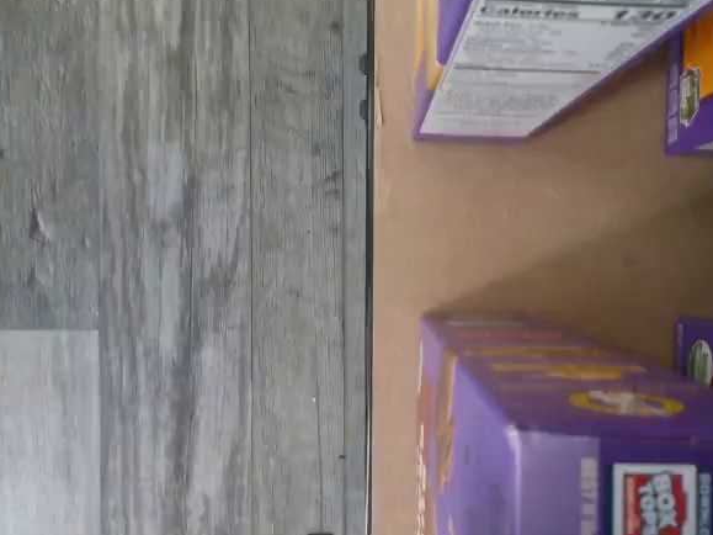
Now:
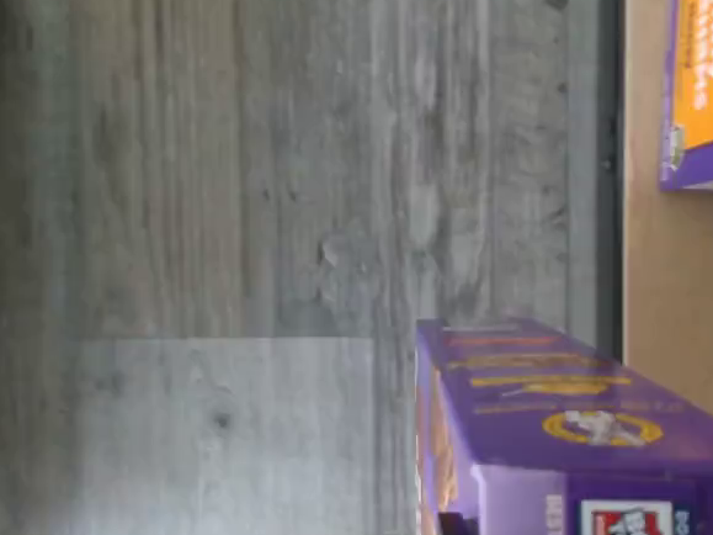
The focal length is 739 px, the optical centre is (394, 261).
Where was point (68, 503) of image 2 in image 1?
out of view
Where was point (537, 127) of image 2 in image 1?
[306, 72]
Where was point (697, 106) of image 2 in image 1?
[417, 13]
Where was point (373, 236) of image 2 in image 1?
[101, 202]
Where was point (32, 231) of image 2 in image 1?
out of view
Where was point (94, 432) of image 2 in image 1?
out of view
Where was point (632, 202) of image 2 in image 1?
[380, 153]
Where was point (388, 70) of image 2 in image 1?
out of view
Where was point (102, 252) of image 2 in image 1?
out of view
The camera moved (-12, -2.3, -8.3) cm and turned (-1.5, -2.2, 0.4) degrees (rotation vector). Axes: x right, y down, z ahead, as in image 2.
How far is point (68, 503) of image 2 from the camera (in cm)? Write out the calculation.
Same point in image 1: out of view, so can't triangulate
Depth ≈ 47.2 cm
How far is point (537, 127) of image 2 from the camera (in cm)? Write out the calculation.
Same point in image 1: (306, 72)
Lens distortion: small
Without the rotation = (306, 72) rotated by (1.5, 2.2, -0.4) degrees = (333, 53)
Parallax in x = 333 − 537 = -204 px
Pixels from centre = 333 − 394 = -61 px
Depth = (focal length × move right − pixels from centre × move ahead) / parallax = (739 × (-12) − (-61) × (-8.3)) / (-204) = (-8868 − 506.3) / (-204) = -9374.3 / (-204) = 46.0 cm
